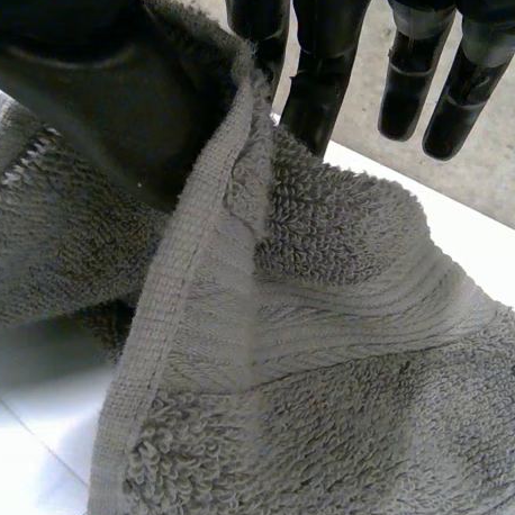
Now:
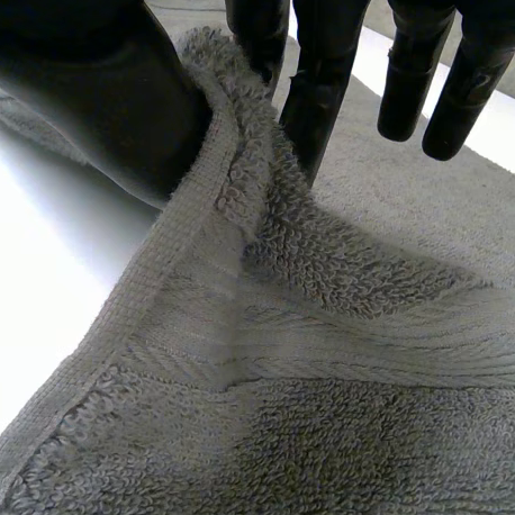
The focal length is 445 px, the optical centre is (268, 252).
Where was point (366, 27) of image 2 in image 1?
hidden
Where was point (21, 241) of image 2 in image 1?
out of view
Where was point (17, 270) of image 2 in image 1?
out of view
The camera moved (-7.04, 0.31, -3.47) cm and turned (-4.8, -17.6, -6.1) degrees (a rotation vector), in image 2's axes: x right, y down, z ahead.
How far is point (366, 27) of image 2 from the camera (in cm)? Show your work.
Same point in image 1: hidden, so can't triangulate
Depth ≈ 73.2 cm
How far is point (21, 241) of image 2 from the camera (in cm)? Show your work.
Same point in image 1: out of view, so can't triangulate
Depth ≈ 31.4 cm
